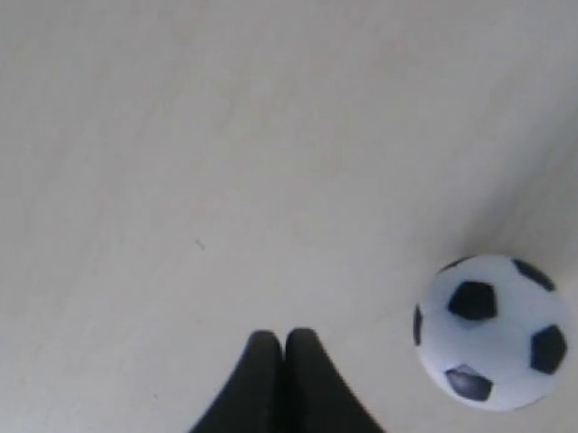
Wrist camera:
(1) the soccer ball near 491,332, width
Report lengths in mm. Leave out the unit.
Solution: 32
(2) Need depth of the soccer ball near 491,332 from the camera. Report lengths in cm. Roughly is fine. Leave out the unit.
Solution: 13
